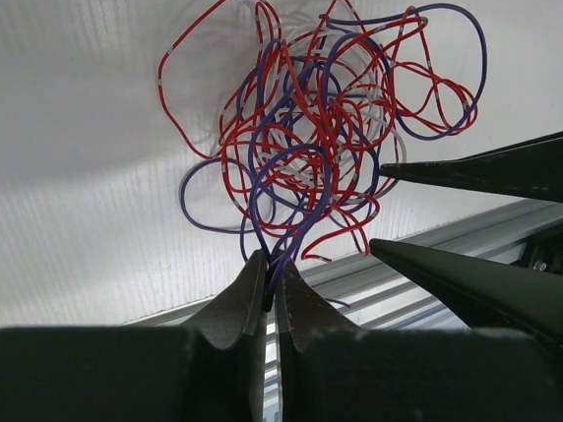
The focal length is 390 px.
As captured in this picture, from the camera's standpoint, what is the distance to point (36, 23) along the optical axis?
0.144 metres

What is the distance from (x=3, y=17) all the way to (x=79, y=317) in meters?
0.144

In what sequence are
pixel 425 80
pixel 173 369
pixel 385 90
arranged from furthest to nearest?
pixel 425 80 > pixel 385 90 > pixel 173 369

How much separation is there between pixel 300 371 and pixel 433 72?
248mm

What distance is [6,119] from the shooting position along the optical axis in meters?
0.152

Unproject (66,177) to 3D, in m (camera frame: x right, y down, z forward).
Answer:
(-0.097, -0.015, 0.172)

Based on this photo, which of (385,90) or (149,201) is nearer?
(149,201)

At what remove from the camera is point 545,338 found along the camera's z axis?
0.108 m

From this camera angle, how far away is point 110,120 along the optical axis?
0.170 metres

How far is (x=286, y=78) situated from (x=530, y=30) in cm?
20.0

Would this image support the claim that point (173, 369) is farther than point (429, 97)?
No

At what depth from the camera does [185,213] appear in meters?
0.206

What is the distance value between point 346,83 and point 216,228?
11.0 cm

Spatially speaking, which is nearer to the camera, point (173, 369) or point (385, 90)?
point (173, 369)

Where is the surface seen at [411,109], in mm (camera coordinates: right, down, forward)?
(85, -66, 253)

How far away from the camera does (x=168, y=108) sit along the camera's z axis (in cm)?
18.0

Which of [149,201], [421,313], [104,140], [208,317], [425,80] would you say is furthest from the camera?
[421,313]

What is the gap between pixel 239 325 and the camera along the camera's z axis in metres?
0.077

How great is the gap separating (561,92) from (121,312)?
379 millimetres

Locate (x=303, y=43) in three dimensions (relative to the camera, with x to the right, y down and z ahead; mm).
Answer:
(11, -86, 198)

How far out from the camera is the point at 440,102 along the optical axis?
26.3 centimetres

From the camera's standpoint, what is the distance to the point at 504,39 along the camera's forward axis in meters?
0.267

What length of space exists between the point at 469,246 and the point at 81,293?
328mm
